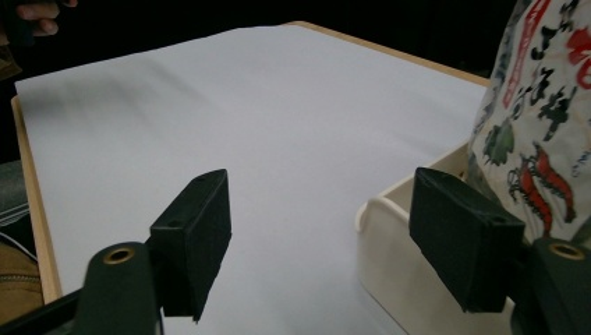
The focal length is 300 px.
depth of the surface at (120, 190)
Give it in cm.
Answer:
Its depth is about 27.7 centimeters.
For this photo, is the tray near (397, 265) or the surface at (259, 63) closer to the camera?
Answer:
That would be the tray near (397, 265).
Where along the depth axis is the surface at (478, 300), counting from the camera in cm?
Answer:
7.1 centimeters, roughly.
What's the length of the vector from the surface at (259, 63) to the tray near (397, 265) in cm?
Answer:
Straight line: 42.6 centimeters.
